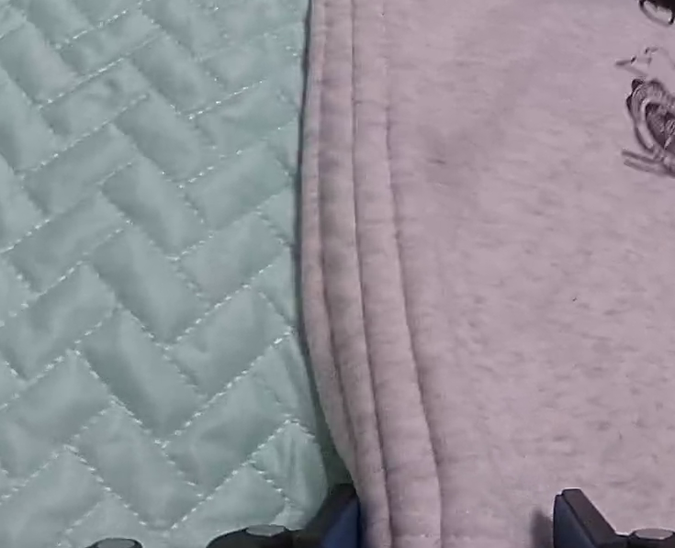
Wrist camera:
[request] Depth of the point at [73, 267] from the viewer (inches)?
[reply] 6.1
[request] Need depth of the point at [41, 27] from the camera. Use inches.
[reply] 7.2
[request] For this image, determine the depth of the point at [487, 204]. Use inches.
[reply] 7.7
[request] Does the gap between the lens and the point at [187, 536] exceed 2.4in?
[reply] yes
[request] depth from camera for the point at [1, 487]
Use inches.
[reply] 5.1
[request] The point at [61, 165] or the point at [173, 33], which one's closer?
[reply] point at [61, 165]
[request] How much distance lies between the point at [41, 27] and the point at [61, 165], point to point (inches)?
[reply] 2.0
